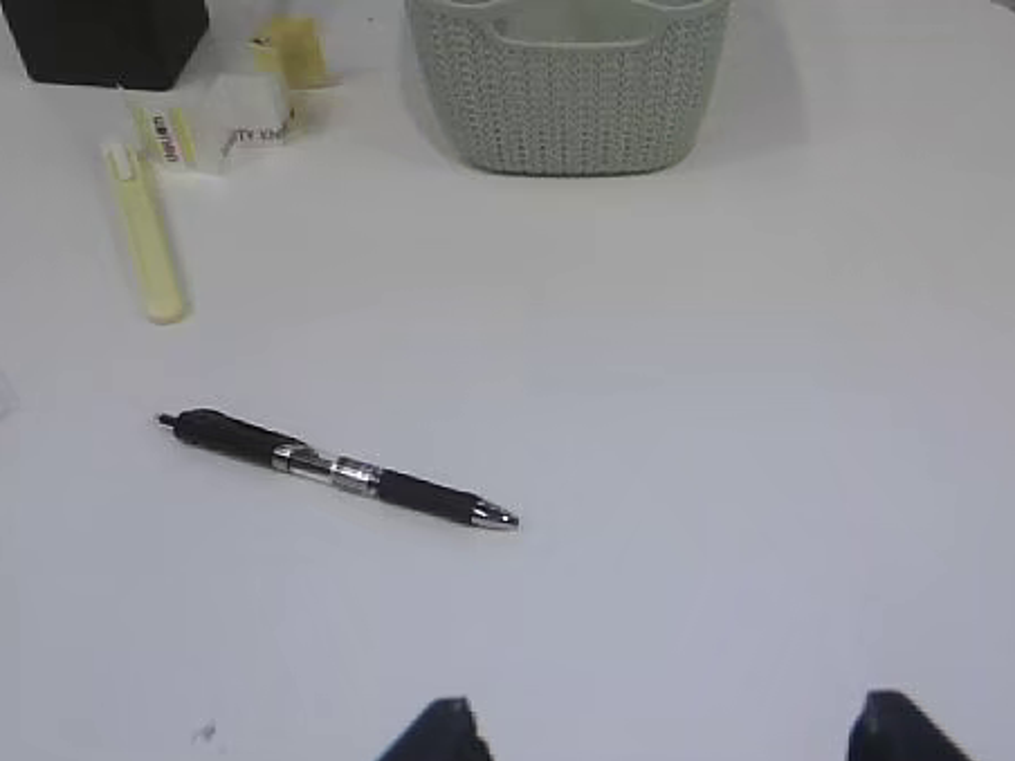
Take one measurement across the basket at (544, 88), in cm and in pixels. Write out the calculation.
True span ≈ 13.3 cm
Opposite edges: (427, 87), (710, 87)
Span in pixels = 710 - 427 = 283 px
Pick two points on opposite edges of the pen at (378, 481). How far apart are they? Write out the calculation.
True span ≈ 14.7 cm
Opposite edges: (163, 415), (518, 524)
Span in pixels = √((518 - 163)² + (524 - 415)²) = 371 px
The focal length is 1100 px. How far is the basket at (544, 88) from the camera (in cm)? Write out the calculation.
Distance from the camera = focal length × true span / span in pixels = 1100 × 13.3 / 283 = 51.7 cm
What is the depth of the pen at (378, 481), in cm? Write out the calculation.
Distance from the camera = focal length × true span / span in pixels = 1100 × 14.7 / 371 = 43.6 cm
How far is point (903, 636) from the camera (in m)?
0.396
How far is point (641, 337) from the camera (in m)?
0.483
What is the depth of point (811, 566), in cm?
41.2
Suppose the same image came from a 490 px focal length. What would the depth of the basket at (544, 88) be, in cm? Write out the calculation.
Distance from the camera = focal length × true span / span in pixels = 490 × 13.3 / 283 = 23.0 cm
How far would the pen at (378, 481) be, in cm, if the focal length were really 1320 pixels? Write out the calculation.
Distance from the camera = focal length × true span / span in pixels = 1320 × 14.7 / 371 = 52.3 cm
